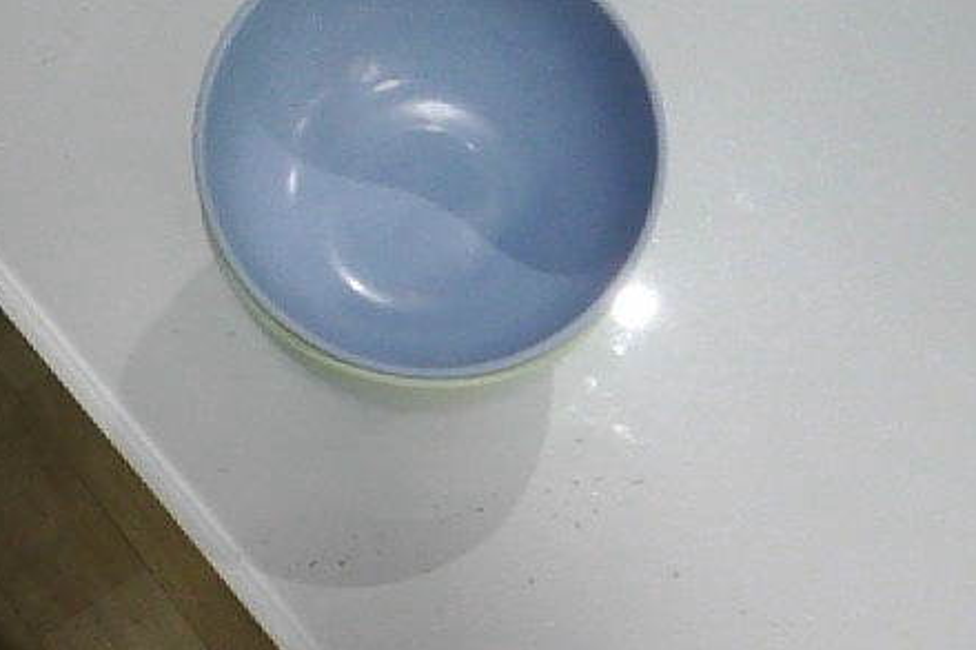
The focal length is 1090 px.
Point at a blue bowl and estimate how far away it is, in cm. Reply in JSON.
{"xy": [431, 160], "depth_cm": 36.6}
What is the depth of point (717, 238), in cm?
39.7
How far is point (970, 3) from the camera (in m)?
0.447
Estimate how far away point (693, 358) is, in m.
0.378
